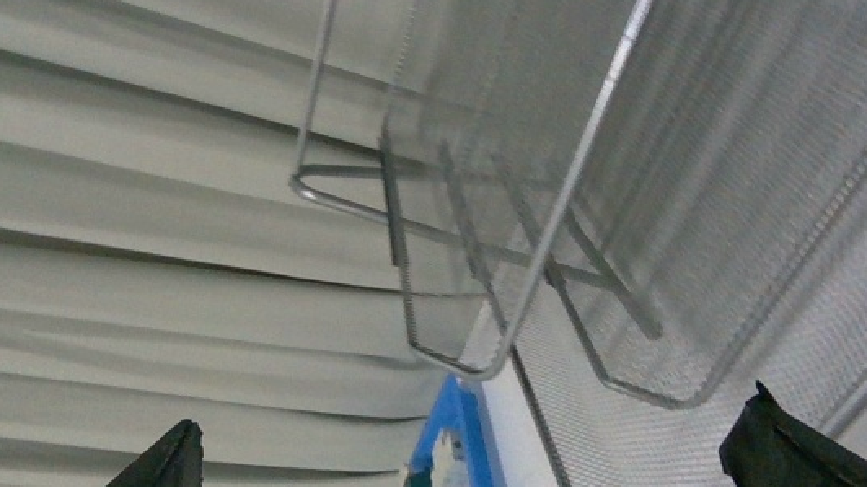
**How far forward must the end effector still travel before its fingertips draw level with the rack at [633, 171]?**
I'd say 38.8 centimetres.

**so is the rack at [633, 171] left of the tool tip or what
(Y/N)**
N

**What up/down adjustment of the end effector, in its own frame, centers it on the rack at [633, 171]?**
Move the gripper 10.7 centimetres down.

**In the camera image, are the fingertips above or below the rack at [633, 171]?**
The fingertips appear below the rack at [633, 171] in the camera image.

